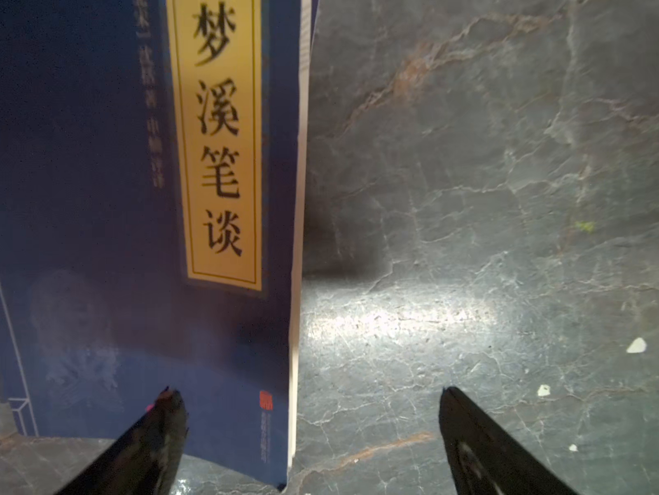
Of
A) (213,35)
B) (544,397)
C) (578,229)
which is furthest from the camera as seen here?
(544,397)

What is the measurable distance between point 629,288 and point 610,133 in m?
0.071

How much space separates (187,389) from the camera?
0.115 metres

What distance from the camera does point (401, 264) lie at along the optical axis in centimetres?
13.2

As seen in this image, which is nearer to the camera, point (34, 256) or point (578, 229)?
point (34, 256)

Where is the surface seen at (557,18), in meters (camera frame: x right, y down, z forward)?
(0.086, -0.081, 0.110)

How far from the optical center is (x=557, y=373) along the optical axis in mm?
152

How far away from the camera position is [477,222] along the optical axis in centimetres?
12.9

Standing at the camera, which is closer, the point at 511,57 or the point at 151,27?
the point at 151,27

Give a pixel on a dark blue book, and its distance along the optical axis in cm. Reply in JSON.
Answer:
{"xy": [91, 205], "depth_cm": 9.9}

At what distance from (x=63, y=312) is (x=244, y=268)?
86 mm

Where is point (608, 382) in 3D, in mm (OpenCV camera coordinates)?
(145, 66, 155)

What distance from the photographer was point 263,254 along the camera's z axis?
0.310ft

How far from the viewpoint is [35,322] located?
11.3 centimetres

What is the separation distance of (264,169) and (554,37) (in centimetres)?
12.1

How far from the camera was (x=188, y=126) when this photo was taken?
8.6 cm

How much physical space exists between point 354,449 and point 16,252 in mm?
183

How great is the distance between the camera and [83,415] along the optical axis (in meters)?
0.124
